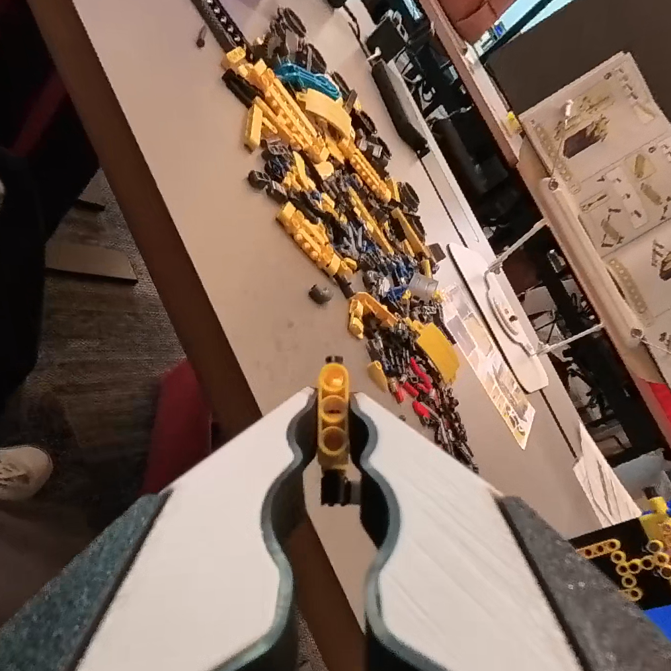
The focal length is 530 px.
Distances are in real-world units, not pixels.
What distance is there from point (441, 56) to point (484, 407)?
208.6 centimetres

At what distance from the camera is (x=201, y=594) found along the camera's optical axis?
71 millimetres

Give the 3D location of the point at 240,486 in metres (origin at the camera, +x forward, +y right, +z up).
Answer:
(0.094, -0.017, -0.029)

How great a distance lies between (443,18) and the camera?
2.247 meters

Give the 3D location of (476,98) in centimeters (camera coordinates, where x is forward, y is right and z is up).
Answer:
(207.4, 49.5, 77.4)

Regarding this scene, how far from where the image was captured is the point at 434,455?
0.342 ft

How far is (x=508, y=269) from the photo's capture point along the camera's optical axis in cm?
441.7

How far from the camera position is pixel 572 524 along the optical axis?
57.1 cm

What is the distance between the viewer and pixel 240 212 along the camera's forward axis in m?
0.363

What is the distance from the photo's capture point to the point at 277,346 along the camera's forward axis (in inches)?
12.36

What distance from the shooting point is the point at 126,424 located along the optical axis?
3.606ft

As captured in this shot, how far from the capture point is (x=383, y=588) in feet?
0.234

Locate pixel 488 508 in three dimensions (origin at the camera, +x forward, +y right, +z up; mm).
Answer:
(89, 27, -31)
